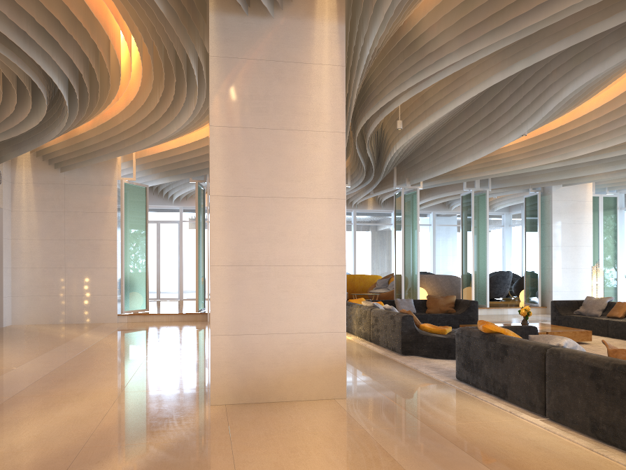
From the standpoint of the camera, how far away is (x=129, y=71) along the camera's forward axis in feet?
31.0

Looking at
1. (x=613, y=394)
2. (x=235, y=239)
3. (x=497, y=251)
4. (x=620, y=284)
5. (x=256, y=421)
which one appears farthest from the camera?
(x=497, y=251)

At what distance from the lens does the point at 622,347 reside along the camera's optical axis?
9140mm

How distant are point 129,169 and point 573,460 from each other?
14.7 meters

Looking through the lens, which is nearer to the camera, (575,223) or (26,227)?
(26,227)

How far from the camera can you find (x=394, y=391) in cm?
604

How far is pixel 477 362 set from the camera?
6001 mm

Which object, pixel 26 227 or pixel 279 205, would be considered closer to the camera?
pixel 279 205

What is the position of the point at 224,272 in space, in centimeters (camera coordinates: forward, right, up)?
(563, -79, -34)

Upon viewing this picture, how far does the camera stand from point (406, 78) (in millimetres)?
7833

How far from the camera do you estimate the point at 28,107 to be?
9.75 metres

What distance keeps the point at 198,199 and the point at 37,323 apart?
468 centimetres

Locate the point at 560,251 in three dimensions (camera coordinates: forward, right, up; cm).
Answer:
(1666, 680, -43)

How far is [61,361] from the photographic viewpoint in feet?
27.9

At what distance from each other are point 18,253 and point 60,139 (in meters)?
3.07

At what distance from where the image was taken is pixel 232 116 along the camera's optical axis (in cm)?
573

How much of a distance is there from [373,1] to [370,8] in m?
0.24

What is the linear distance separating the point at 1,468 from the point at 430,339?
5.60m

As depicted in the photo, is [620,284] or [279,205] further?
[620,284]

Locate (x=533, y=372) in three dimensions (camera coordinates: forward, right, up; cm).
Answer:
(494, 181, -112)

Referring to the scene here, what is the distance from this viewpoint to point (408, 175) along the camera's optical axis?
53.6 ft

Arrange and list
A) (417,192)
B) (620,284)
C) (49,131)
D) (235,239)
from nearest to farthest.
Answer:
(235,239), (49,131), (417,192), (620,284)

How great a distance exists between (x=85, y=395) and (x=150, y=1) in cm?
375
